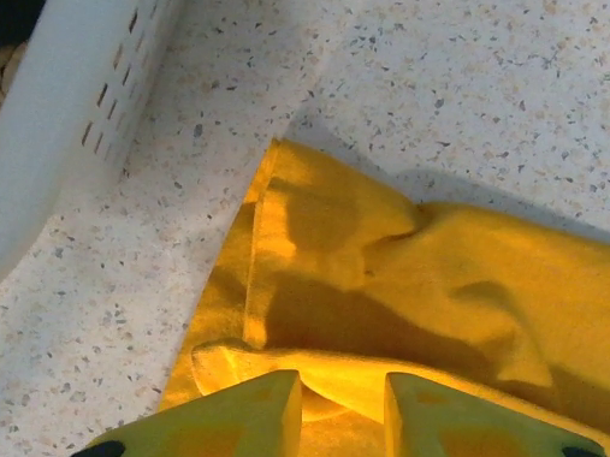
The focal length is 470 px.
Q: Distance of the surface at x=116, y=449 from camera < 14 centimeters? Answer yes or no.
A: yes
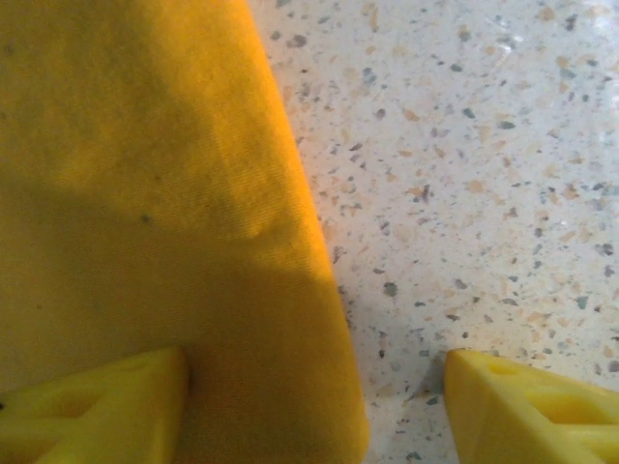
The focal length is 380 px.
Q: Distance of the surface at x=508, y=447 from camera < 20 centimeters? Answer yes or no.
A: yes
